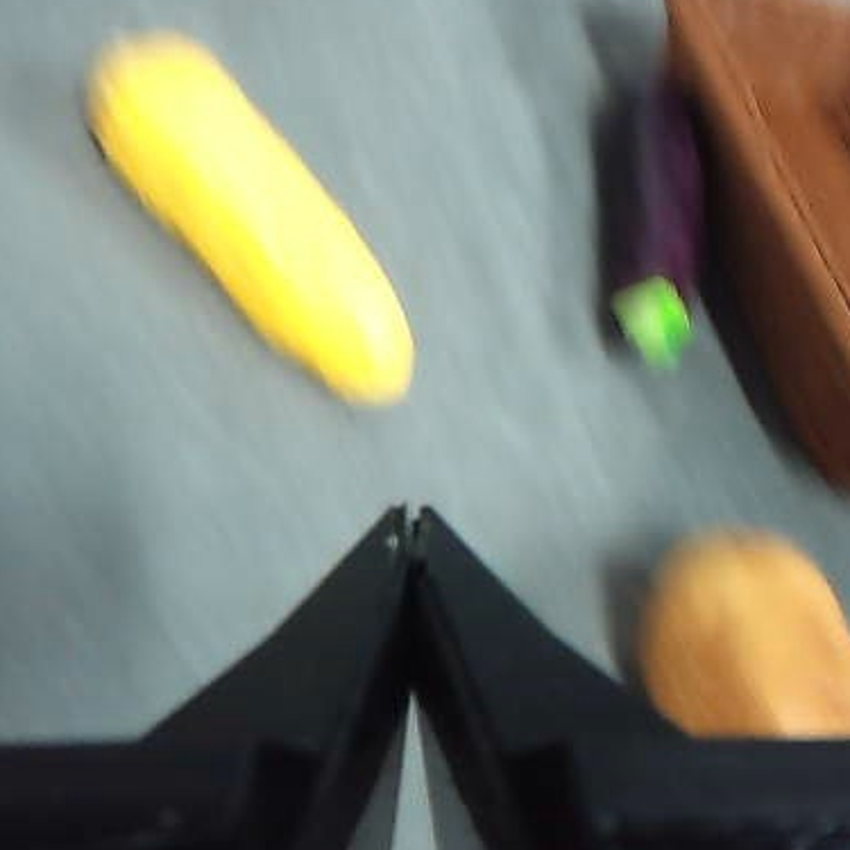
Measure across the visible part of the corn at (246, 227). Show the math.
Actual size ≈ 4.7 cm
Opposite edges: (203, 264), (312, 173)
Apparent size = √((312 − 203)² + (264 − 173)²) = 142 px
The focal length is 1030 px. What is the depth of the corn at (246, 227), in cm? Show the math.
Depth = focal length × actual size ÷ apparent size = 1030 × 4.7 ÷ 142 = 34.1 cm
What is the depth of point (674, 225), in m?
0.414
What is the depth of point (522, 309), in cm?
39.9
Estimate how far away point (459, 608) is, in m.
0.101
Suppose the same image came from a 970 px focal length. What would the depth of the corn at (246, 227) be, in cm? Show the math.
Depth = focal length × actual size ÷ apparent size = 970 × 4.7 ÷ 142 = 32.1 cm
